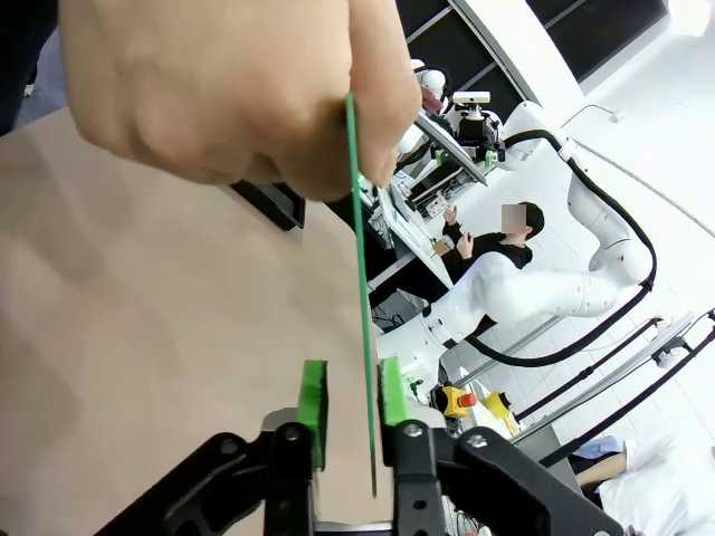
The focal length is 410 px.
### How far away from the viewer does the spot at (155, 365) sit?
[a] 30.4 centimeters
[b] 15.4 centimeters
a

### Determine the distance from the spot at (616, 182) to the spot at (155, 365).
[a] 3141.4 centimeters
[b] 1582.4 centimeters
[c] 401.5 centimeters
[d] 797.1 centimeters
c

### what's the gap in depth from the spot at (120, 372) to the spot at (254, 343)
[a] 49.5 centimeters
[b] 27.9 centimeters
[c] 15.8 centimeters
c

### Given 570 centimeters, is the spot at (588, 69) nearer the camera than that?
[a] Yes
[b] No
a

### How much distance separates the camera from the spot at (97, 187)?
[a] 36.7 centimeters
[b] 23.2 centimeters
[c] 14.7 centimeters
a

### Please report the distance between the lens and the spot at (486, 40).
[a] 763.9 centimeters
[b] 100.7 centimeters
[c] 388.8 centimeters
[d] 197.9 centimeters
c

